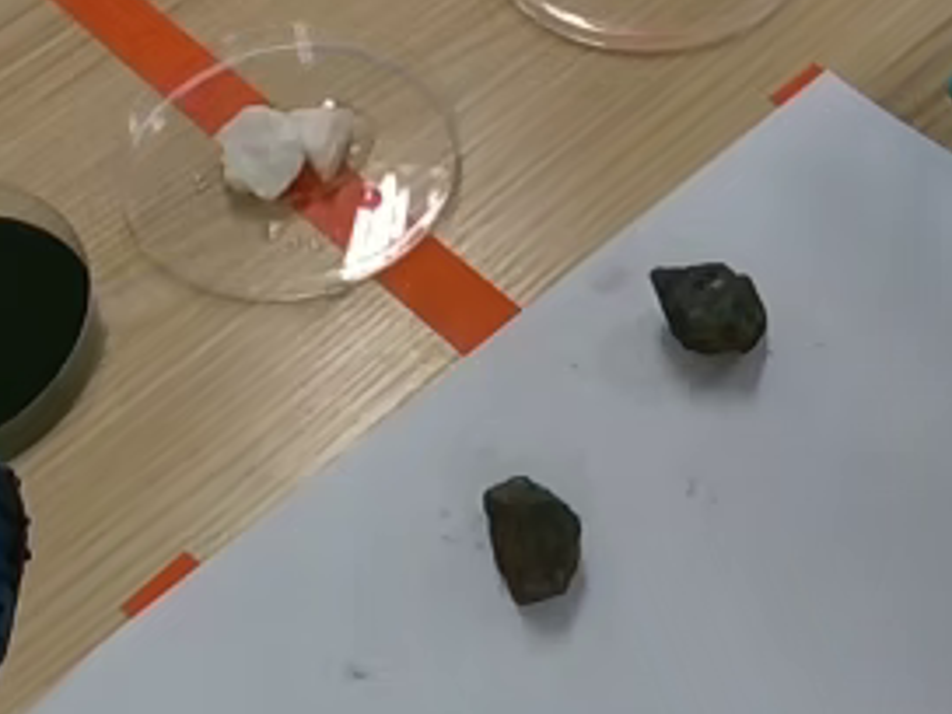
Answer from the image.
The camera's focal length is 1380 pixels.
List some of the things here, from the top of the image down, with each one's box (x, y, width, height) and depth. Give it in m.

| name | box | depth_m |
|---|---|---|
| clear petri dish | [122, 32, 340, 269] | 0.368 |
| white chunk | [217, 105, 87, 95] | 0.360 |
| white chunk | [290, 105, 67, 73] | 0.364 |
| dark rock | [651, 262, 115, 95] | 0.324 |
| dark rock | [483, 476, 98, 130] | 0.297 |

